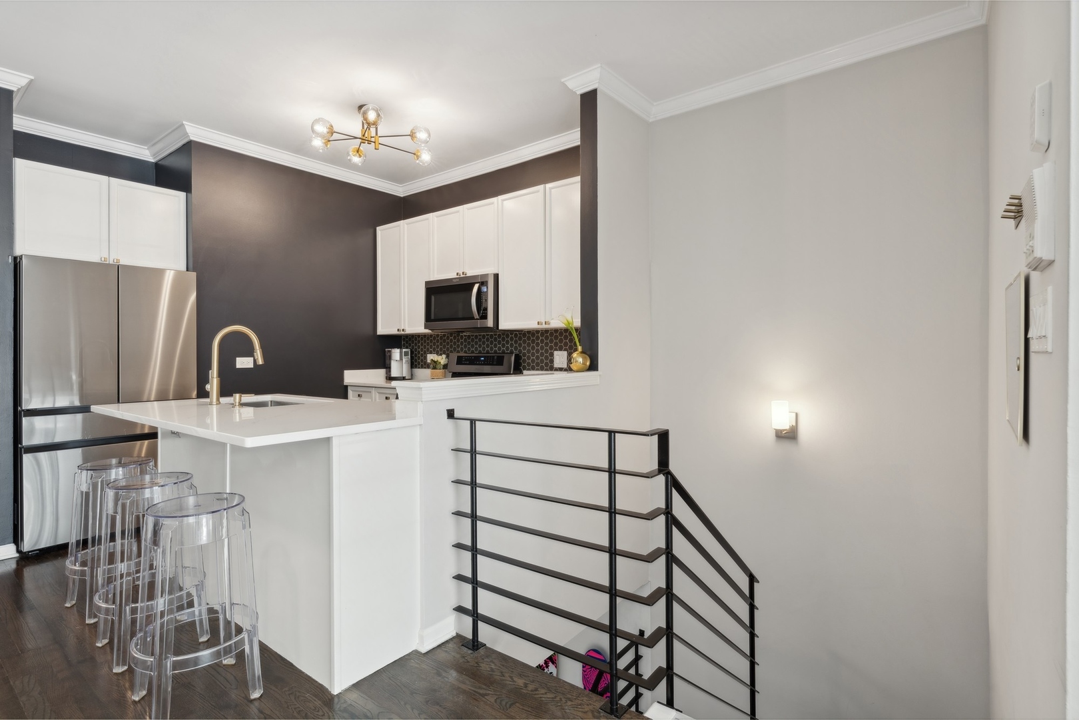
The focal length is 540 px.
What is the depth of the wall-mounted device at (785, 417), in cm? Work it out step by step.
Endpoints: (783, 400), (783, 438)
True size ≈ 21.2 cm
Apparent size = 438 - 400 = 38 px
Distance = focal length * true size / apparent size = 540 * 21.2 / 38 = 301.3 cm
